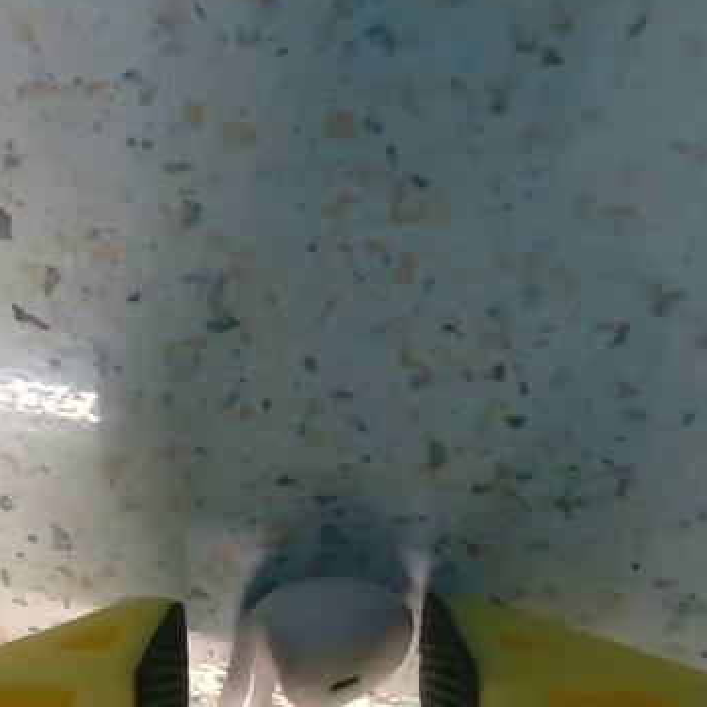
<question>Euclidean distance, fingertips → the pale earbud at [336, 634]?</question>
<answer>The Euclidean distance from the gripper fingertips to the pale earbud at [336, 634] is 0.3 in.</answer>
